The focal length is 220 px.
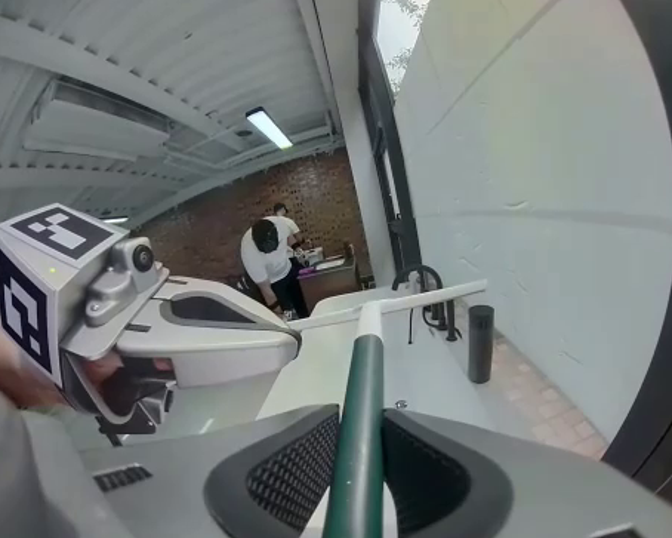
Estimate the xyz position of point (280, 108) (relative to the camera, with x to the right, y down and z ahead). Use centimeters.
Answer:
(-77.8, -210.8, 268.7)

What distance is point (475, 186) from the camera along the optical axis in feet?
2.167

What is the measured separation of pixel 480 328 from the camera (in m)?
0.490

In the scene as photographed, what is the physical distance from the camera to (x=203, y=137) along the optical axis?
2673 millimetres

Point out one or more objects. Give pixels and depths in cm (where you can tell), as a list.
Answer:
- person (268,251)
- green handle (364,360): 11.7 cm

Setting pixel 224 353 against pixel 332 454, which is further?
pixel 224 353

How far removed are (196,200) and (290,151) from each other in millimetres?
2050

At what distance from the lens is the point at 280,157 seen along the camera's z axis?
3.674m

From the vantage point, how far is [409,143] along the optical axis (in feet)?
4.282

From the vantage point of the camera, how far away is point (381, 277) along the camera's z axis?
9.707 feet

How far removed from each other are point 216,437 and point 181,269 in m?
5.310

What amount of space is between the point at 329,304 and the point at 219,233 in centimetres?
336.6

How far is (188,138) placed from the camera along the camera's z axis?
8.428 feet

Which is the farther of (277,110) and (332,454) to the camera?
(277,110)

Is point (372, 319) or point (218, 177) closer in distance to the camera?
point (372, 319)

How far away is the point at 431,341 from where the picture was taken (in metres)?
0.838

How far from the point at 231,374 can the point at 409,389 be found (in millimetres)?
691

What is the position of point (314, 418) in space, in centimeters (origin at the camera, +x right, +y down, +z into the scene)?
(-1.2, 6.8, 8.9)
